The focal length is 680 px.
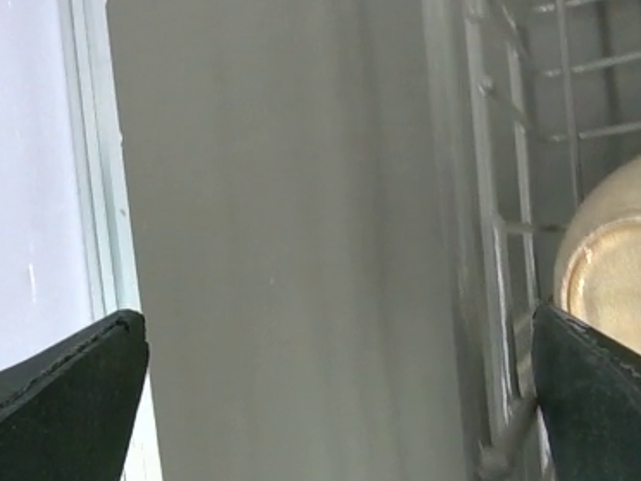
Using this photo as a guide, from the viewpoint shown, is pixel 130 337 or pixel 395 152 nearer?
pixel 130 337

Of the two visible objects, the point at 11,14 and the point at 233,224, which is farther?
the point at 11,14

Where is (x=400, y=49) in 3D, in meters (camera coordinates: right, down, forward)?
(0.043, -0.101, 0.356)

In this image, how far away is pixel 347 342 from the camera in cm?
36.9

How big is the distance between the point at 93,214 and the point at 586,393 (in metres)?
0.425

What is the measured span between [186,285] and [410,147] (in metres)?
0.162

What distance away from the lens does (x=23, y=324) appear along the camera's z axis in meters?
0.453

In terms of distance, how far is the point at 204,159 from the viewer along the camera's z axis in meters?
0.409

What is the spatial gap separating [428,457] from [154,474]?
0.629 ft

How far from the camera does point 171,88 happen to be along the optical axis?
42.1 centimetres

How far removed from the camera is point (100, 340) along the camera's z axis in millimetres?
123

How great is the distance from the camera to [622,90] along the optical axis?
12.17 inches

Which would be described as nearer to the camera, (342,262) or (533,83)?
(533,83)

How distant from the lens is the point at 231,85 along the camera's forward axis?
0.402m

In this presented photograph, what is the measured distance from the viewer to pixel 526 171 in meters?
0.327

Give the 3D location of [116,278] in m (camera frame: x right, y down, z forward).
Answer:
(-0.140, 0.026, 0.463)

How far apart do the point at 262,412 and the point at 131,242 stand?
5.75 inches

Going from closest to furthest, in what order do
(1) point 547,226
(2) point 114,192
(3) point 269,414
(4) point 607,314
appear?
(4) point 607,314 → (1) point 547,226 → (3) point 269,414 → (2) point 114,192

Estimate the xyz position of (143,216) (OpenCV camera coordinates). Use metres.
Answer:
(-0.112, -0.015, 0.429)

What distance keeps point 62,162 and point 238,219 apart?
179 millimetres

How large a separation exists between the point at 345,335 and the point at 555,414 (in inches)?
9.51

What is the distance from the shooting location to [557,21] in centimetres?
32.2

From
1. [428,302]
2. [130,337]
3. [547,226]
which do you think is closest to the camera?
[130,337]
